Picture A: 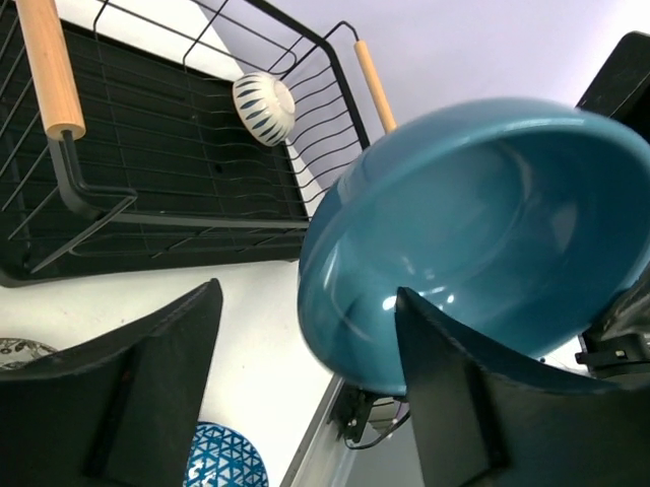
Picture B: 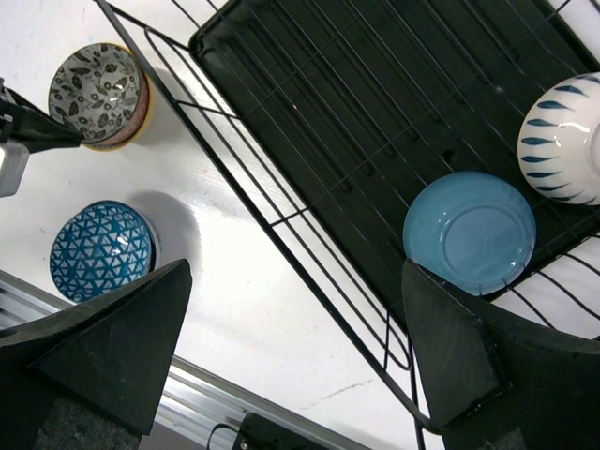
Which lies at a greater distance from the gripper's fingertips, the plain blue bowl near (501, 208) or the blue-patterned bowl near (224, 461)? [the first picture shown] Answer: The blue-patterned bowl
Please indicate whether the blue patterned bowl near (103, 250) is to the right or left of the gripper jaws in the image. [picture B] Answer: Left
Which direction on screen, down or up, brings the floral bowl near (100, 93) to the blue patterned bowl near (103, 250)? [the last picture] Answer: Down
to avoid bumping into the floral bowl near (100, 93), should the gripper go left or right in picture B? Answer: Right
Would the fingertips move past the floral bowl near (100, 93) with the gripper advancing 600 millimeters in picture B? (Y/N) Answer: Y
